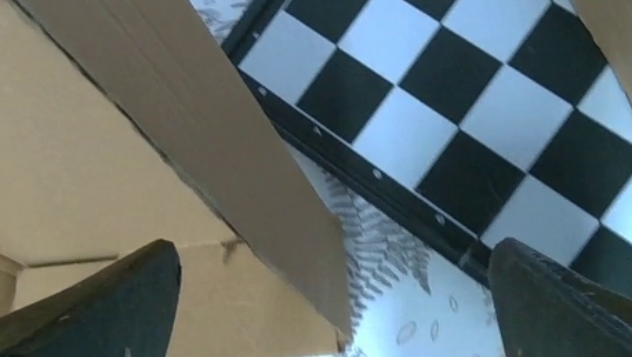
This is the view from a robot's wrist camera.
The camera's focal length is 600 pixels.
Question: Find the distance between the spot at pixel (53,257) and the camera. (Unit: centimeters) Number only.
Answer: 32.1

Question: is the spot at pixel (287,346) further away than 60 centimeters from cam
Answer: no

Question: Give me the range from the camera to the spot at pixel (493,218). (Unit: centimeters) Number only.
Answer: 25.9

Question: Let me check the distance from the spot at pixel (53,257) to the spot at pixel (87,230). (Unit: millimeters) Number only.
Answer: 47

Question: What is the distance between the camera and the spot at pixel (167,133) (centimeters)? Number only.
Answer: 12.2

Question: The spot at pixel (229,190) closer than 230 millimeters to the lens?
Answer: yes

